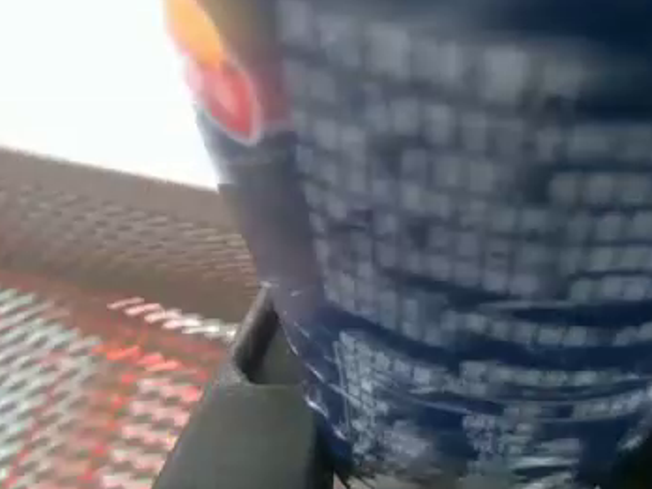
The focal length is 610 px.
> What is the true 3D distance from pixel (0, 257) to pixel (124, 385)? Tell me briefly.
It's about 9.3 cm.
> depth from camera for pixel (77, 255)
Tell me briefly.
Pixel (77, 255) sits about 30.9 cm away.
> How far from the camera would you say pixel (85, 193) is? Tell me briefly.
Roughly 26.9 cm from the viewpoint.
> how far between pixel (118, 446) and pixel (141, 171)
Tell me briefly.
Best guess: 12.9 cm.
> How much distance separates the camera from pixel (118, 446)? Tell me briefly.
Its depth is about 29.8 cm.
> Give me the range from the camera to pixel (124, 385). Tell me briefly.
30.9 cm or so.
